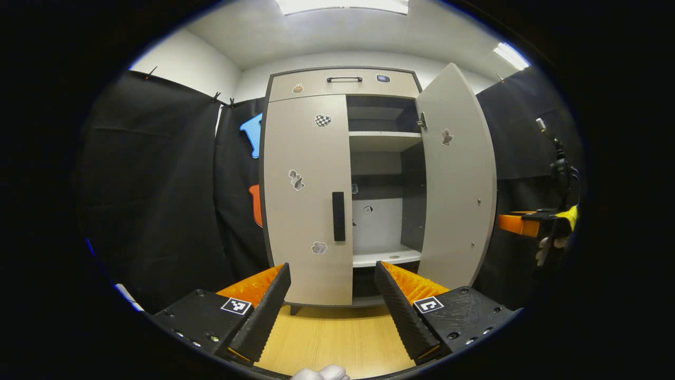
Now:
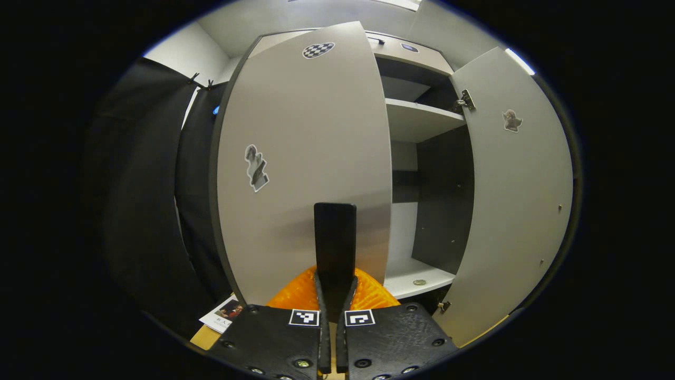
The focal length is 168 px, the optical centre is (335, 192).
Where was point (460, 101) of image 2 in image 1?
[419, 122]
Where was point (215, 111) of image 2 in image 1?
[242, 127]
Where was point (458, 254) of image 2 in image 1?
[422, 237]
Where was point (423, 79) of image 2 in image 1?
[395, 104]
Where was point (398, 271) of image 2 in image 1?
[385, 250]
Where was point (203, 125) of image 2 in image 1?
[232, 138]
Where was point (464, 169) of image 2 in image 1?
[423, 173]
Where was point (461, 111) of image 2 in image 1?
[419, 129]
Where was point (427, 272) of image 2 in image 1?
[404, 252]
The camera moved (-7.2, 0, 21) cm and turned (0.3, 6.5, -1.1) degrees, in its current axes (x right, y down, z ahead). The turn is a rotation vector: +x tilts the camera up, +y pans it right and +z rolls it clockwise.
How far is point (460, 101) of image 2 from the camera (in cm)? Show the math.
In image 1: (419, 122)
Lens distortion: too large to triangulate
Depth ≈ 24.6 cm
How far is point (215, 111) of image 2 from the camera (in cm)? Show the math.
In image 1: (242, 127)
Lens distortion: too large to triangulate
Depth ≈ 63.1 cm
